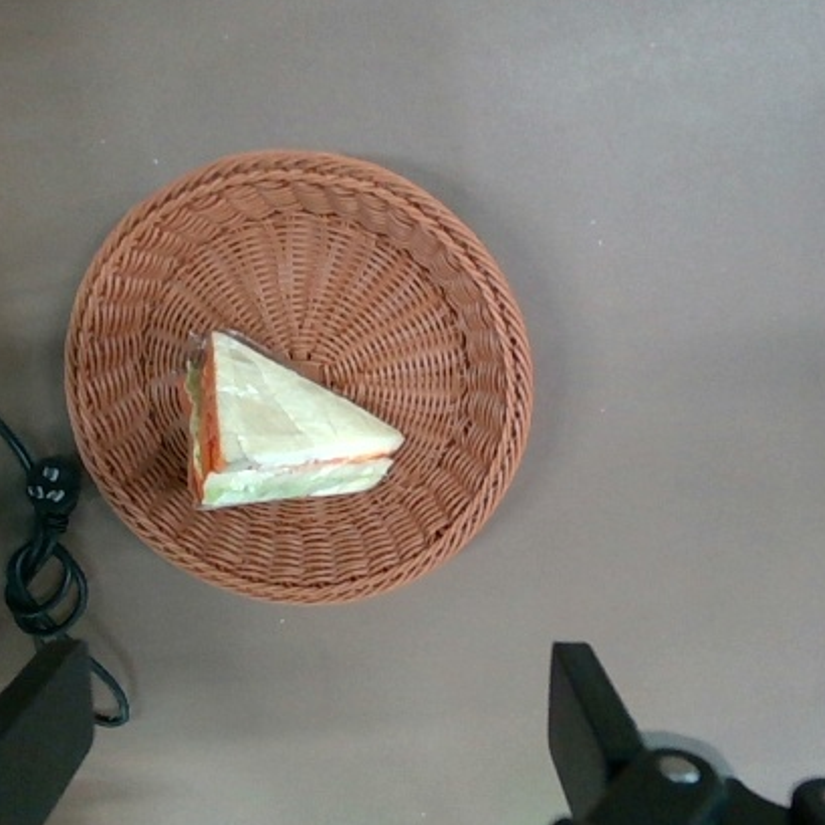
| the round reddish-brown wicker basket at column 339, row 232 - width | 29.1 centimetres |
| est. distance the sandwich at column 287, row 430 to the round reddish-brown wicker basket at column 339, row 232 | 13.3 centimetres |
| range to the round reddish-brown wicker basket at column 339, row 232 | 50.0 centimetres |
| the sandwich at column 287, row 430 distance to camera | 46.4 centimetres |
